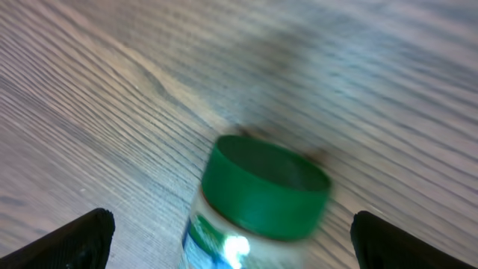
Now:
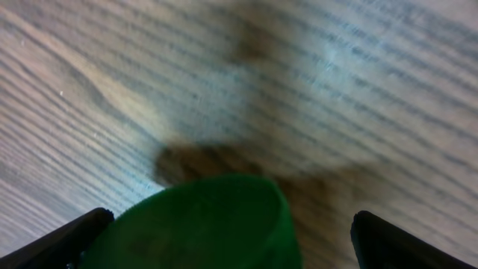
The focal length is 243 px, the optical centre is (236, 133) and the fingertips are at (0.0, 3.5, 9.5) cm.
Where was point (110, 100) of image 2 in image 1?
[169, 91]
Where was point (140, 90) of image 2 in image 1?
[189, 83]
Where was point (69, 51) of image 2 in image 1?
[144, 59]
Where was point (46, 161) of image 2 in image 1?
[122, 134]
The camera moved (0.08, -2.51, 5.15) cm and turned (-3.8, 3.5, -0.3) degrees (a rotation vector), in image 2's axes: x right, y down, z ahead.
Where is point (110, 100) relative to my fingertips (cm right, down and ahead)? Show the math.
Same point in image 1: (169, 91)
Lens distortion: small
Without the rotation = (169, 91) rotated by (3.8, -3.5, 0.3) degrees = (152, 73)
Parallax in x = 152 - 110 = 42 px
Pixels from centre = 152 - 236 = -84 px
Depth = (focal length · move right - pixels from centre · move ahead) / parallax = (243 · 0.08 - (-84) · 5.15) / 42 = (19.44 - (-432.6)) / 42 = 452.04 / 42 = 10.8 cm
Right of the camera = (x - centre x) · depth / focal length = (110 - 236) · 10.8 / 243 = -5.6 cm
Down from the camera = (y - centre y) · depth / focal length = (100 - 133) · 10.8 / 243 = -1.5 cm
Offset = (right, down, depth) - fingertips = (-5.6, -1.5, 10.8) - (0.0, 3.5, 9.5) = (-5.6, -5.0, 1.3) cm
Between the fingers? no
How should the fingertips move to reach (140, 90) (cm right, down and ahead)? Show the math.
Same point in image 1: (189, 83)
Lens distortion: small
Without the rotation = (189, 83) rotated by (3.8, -3.5, 0.3) degrees = (173, 65)
Parallax in x = 173 - 140 = 33 px
Pixels from centre = 173 - 236 = -63 px
Depth = (focal length · move right - pixels from centre · move ahead) / parallax = (243 · 0.08 - (-63) · 5.15) / 33 = (19.44 - (-324.45)) / 33 = 343.89 / 33 = 10.4 cm
Right of the camera = (x - centre x) · depth / focal length = (140 - 236) · 10.4 / 243 = -4.1 cm
Down from the camera = (y - centre y) · depth / focal length = (90 - 133) · 10.4 / 243 = -1.8 cm
Offset = (right, down, depth) - fingertips = (-4.1, -1.8, 10.4) - (0.0, 3.5, 9.5) = (-4.1, -5.3, 0.9) cm
Between the fingers? no
